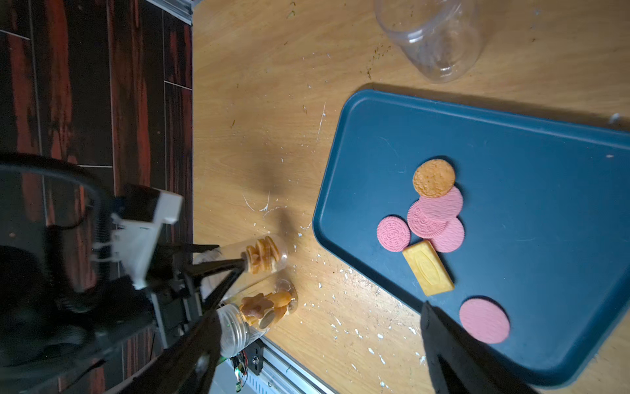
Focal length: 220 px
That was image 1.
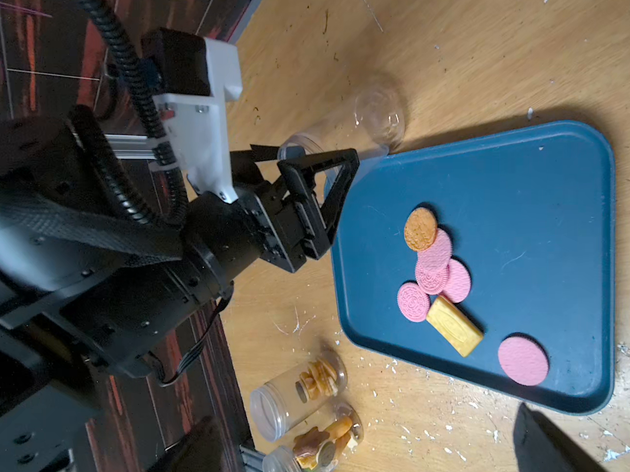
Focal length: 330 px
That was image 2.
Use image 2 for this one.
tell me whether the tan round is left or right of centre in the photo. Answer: right
